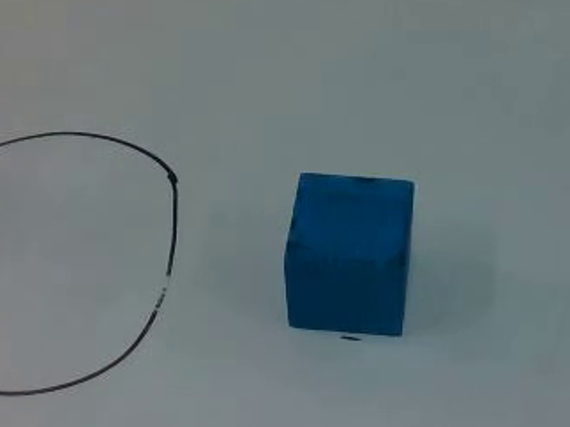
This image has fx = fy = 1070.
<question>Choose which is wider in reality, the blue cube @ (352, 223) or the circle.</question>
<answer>circle</answer>
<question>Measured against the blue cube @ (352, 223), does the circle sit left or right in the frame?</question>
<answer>left</answer>
